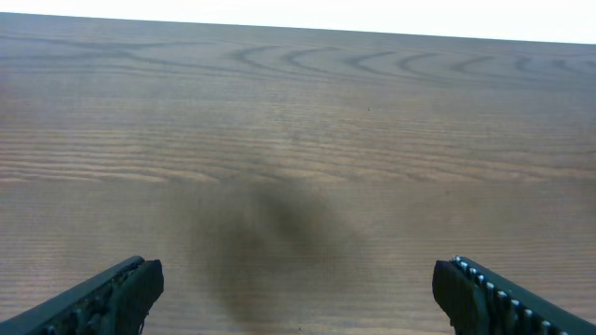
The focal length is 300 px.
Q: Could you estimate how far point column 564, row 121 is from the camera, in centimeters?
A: Looks like 49.5 cm.
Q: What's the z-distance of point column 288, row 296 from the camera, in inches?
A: It's 11.9 in away.
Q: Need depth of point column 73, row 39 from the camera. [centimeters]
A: It's roughly 50.5 cm from the lens.
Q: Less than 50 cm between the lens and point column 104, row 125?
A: yes
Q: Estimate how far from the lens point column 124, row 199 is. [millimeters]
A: That's 345 mm.
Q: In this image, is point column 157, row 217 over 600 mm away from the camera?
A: no
